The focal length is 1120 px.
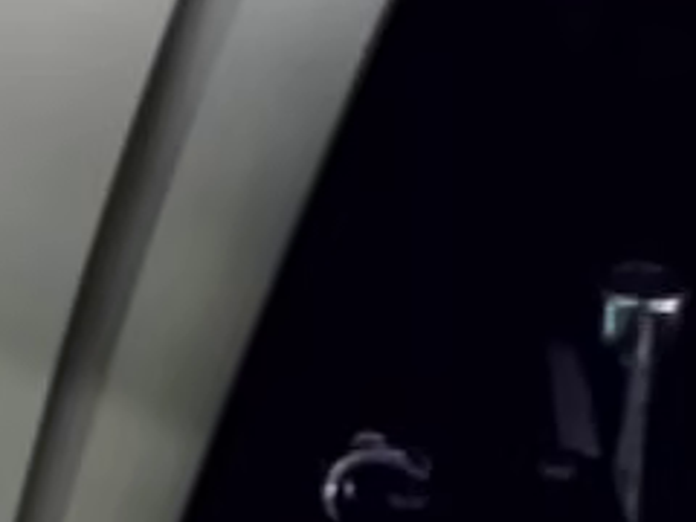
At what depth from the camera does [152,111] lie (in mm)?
177

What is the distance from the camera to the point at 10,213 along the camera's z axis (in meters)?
0.179

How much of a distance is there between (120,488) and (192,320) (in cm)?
3.8

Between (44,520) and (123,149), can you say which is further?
(44,520)

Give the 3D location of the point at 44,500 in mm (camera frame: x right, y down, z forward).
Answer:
(-59, 46, 207)

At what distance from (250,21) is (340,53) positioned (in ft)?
0.047

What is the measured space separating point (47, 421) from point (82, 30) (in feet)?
0.243

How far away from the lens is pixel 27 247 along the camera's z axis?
18.1 cm

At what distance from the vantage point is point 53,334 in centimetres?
18.6

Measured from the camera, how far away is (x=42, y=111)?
17.2 cm

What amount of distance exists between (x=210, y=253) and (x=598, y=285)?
0.062 m

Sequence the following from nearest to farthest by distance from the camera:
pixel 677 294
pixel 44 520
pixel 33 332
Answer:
1. pixel 677 294
2. pixel 33 332
3. pixel 44 520

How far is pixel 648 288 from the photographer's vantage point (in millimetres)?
163

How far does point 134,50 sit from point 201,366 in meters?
0.055

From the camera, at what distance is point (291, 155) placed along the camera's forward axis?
0.567 ft

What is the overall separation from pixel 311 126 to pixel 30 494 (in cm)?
9.3

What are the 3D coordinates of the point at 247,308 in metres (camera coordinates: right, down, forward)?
(-0.016, 0.008, 0.183)

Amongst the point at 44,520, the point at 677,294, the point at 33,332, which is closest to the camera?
the point at 677,294

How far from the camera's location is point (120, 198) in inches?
7.21

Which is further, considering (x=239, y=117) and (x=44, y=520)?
(x=44, y=520)

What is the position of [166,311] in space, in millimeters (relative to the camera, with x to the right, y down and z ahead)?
(-30, 8, 184)

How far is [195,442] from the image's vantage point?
0.635 ft
